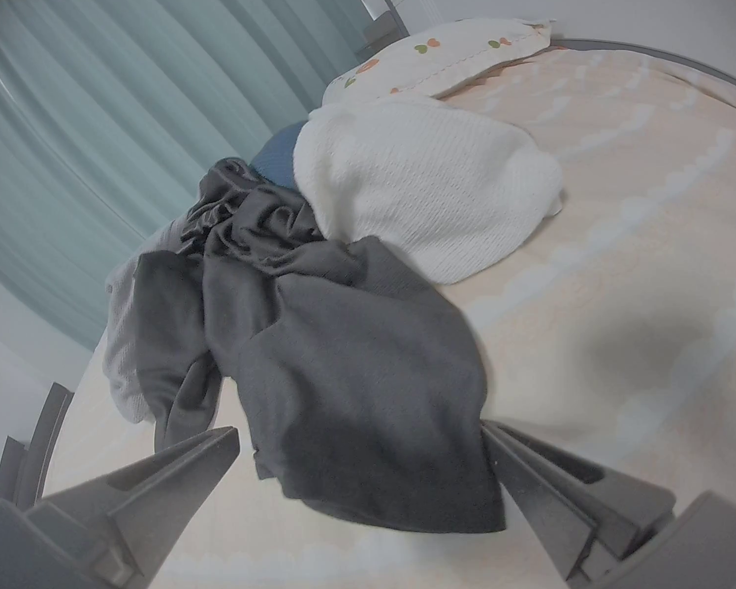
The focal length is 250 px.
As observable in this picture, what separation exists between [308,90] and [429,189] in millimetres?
1304

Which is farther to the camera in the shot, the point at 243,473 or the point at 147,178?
the point at 147,178

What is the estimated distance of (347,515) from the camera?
0.081 m

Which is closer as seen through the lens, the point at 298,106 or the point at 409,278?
the point at 409,278

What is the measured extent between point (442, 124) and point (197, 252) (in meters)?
0.239

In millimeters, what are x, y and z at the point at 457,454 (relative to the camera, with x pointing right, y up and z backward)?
(33, -58, -81)

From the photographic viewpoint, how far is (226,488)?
11.8 cm

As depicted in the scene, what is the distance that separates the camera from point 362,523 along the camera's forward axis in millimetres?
80

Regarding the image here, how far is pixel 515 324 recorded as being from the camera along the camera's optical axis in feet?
0.348

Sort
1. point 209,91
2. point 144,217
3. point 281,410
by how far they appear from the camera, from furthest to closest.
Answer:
1. point 144,217
2. point 209,91
3. point 281,410

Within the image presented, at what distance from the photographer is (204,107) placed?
35.31 inches

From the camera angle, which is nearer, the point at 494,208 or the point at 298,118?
the point at 494,208

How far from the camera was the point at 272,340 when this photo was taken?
144mm

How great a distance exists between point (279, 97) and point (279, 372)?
1345 millimetres

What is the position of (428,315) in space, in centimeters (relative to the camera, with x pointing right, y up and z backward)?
(2.7, -0.9, -11.4)

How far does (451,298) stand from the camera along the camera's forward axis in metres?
0.131

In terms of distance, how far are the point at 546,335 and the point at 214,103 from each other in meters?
1.455

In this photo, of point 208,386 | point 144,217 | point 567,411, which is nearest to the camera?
point 567,411

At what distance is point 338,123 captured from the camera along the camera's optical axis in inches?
4.75

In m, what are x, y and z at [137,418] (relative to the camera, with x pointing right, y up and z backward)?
(-0.242, -0.131, -0.188)

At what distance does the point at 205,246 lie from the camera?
21.0 centimetres

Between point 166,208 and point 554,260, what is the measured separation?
166.8cm

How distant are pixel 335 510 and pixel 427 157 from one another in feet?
0.536
